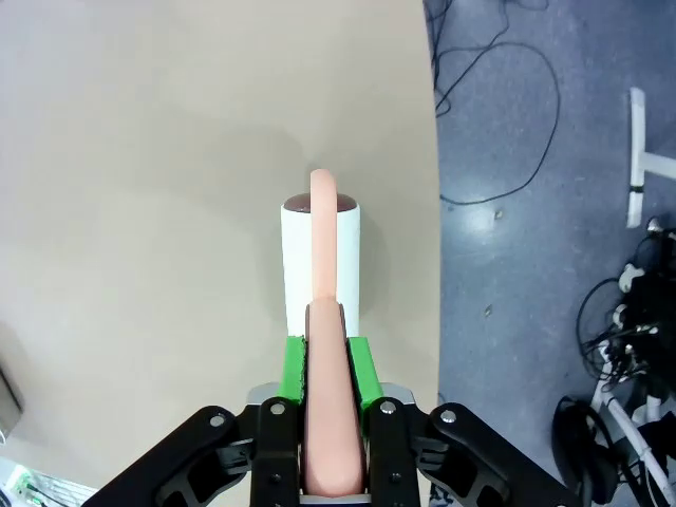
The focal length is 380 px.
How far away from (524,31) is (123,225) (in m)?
1.155

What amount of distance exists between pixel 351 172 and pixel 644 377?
5.638 ft

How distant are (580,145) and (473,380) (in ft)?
2.946

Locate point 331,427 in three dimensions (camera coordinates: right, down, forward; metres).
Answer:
(-0.002, 0.050, 0.107)

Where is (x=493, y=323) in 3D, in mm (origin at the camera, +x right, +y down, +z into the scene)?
(526, 217, 1222)

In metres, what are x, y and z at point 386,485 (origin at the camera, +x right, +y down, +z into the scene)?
(0.011, 0.055, 0.082)

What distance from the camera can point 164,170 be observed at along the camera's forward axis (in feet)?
0.829

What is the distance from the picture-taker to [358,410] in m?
0.120

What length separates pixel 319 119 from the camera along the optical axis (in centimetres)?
24.0

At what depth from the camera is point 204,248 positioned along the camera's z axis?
0.272 m

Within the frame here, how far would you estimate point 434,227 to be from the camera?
26.4cm

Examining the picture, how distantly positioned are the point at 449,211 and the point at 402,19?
0.932 meters

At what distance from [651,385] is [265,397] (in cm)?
175.5

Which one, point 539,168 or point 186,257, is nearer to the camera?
point 186,257

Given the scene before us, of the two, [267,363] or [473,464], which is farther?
[267,363]

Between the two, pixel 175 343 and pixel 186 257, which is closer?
pixel 186 257

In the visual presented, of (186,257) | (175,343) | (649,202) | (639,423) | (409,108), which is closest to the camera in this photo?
(409,108)

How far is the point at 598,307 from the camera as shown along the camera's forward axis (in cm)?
119.4

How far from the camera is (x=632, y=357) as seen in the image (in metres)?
1.148

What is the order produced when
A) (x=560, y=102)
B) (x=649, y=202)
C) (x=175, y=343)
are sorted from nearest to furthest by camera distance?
(x=175, y=343) < (x=560, y=102) < (x=649, y=202)

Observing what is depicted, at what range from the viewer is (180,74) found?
229mm

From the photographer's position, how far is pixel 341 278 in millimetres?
204

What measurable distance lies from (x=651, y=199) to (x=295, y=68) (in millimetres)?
1424
